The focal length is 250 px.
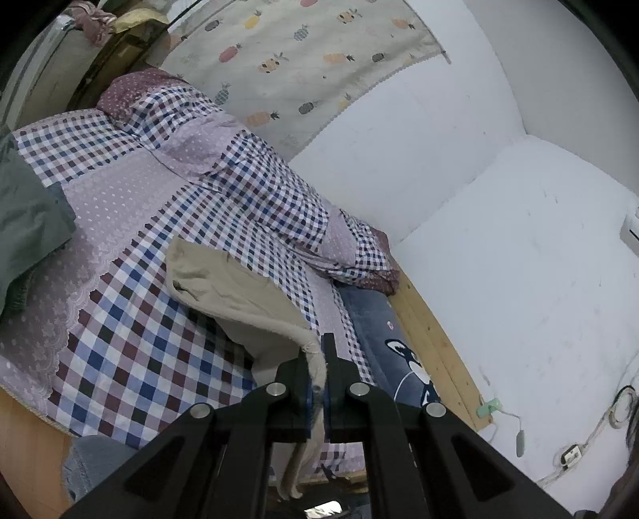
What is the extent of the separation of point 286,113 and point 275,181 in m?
0.537

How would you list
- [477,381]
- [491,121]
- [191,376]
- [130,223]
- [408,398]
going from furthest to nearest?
1. [491,121]
2. [477,381]
3. [408,398]
4. [130,223]
5. [191,376]

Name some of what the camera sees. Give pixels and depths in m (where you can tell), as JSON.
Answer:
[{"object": "small green plug", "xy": [489, 407], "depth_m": 0.833}, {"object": "blue-grey cushion", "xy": [383, 339], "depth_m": 1.184}, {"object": "dark green garment", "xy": [28, 228]}, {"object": "bed", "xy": [132, 319], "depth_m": 0.339}, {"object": "pale curtain", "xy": [304, 52]}, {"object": "beige garment", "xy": [236, 292], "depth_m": 0.642}]

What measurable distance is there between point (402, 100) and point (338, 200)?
86.1 centimetres

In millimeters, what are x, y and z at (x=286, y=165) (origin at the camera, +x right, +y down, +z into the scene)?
(-159, -639, 1316)

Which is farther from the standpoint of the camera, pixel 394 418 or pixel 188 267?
pixel 188 267

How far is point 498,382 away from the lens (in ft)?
3.033

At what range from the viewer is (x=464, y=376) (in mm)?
1034

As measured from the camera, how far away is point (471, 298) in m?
1.290

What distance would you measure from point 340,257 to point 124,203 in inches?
41.44

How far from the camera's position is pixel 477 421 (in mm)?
841

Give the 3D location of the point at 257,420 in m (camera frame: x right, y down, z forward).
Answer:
(-0.017, 0.044, 0.064)

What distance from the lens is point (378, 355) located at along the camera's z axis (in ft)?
3.632

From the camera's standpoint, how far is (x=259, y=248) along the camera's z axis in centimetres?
95.1

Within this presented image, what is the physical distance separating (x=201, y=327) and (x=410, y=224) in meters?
1.821

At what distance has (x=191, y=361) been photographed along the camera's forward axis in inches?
15.74

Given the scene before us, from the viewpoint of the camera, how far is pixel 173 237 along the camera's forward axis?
554mm

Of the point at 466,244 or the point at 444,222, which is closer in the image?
the point at 466,244
